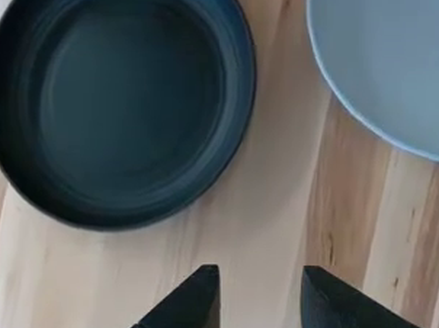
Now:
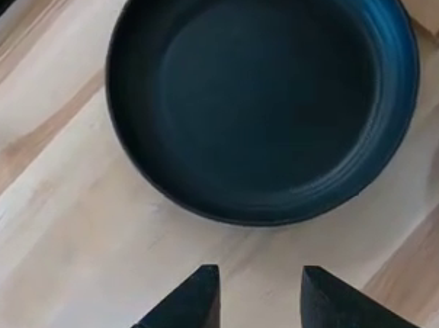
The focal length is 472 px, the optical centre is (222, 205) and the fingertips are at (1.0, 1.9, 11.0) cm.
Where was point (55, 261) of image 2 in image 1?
out of view
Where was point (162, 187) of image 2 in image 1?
[94, 226]
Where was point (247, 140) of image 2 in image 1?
[139, 144]
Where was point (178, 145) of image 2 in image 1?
[87, 183]
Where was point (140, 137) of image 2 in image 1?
[52, 195]
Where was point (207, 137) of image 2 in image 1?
[106, 162]
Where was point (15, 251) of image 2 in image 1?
out of view
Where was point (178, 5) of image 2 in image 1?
[24, 66]
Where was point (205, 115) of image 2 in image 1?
[95, 145]
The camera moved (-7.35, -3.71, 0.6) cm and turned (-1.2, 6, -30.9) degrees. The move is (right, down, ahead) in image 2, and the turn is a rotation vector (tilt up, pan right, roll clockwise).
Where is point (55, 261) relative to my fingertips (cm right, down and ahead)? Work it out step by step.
Same point in image 1: out of view, so can't triangulate
Depth ≈ 32.0 cm
Right of the camera = (x − centre x) × depth / focal length = (55 − 222) × 32.0 / 472 = -11.3 cm
Down from the camera = (y − centre y) × depth / focal length = (261 − 205) × 32.0 / 472 = 3.8 cm
From the fingertips = (right, down, depth) − fingertips = (-11.3, 3.8, 32.0) − (1.0, 1.9, 11.0) = (-12.3, 1.9, 21.0) cm
Between the fingers? no
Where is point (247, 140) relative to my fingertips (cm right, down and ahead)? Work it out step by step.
Same point in image 1: (139, 144)
Lens distortion: small
Without the rotation = (139, 144) rotated by (1.2, -6, 30.9) degrees = (136, 85)
Disparity in x = 136 − 247 = -111 px
Pixels from centre = 136 − 222 = -86 px
Depth = (focal length × move right − pixels from centre × move ahead) / disparity = (472 × (-7.35) − (-86) × 0.6) / (-111) = (-3469.2 − (-51.6)) / (-111) = -3417.6 / (-111) = 30.8 cm
Right of the camera = (x − centre x) × depth / focal length = (247 − 222) × 30.8 / 472 = 1.6 cm
Down from the camera = (y − centre y) × depth / focal length = (140 − 205) × 30.8 / 472 = -4.2 cm
From the fingertips = (right, down, depth) − fingertips = (1.6, -4.2, 30.8) − (1.0, 1.9, 11.0) = (0.6, -6.1, 19.8) cm
Between the fingers? no
